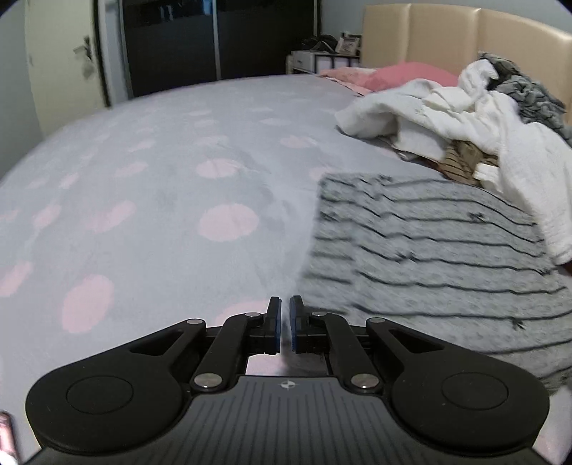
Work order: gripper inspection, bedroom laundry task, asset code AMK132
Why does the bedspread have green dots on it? The dots are pale pink, not green.
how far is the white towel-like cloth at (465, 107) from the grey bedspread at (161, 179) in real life approx. 53.6 cm
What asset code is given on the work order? AMK132
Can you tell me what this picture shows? A black two-fingered gripper is held over a bed with a pale polka-dot cover, with a folded striped cloth in front of it and a pile of other fabrics near the headboard.
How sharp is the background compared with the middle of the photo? The background is softer and blurrier.
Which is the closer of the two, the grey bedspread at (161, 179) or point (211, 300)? point (211, 300)
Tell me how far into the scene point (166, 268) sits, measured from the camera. approx. 24.9 cm
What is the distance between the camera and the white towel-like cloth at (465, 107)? approx. 34.9 cm
